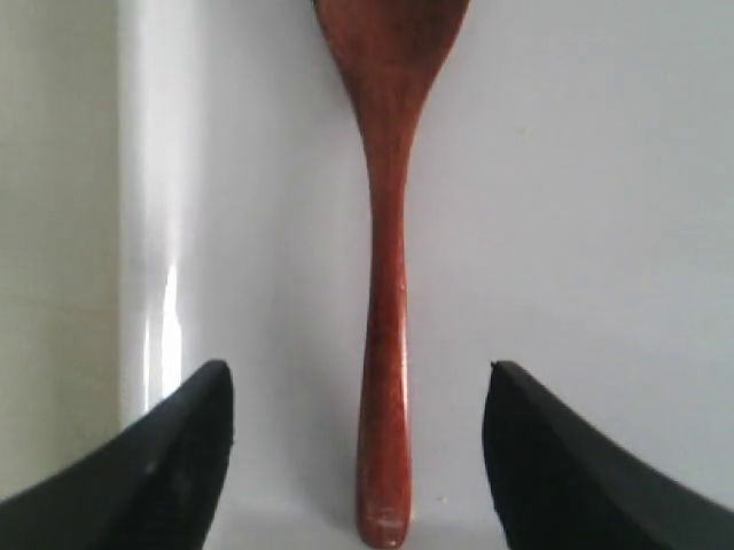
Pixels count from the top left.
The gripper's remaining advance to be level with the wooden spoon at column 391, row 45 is 1.6 in.
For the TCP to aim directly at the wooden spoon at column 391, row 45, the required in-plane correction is 0.3 in to the right and 2.8 in up.
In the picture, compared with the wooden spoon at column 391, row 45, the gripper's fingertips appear lower.
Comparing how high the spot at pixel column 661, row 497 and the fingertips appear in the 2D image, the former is lower.
